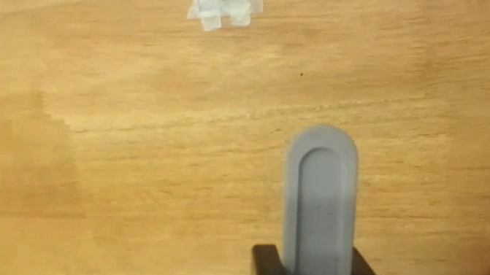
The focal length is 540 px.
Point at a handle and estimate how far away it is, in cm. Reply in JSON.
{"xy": [321, 208], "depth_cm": 14.5}
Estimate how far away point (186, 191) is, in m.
0.377
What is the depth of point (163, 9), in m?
0.344
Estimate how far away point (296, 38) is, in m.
0.323
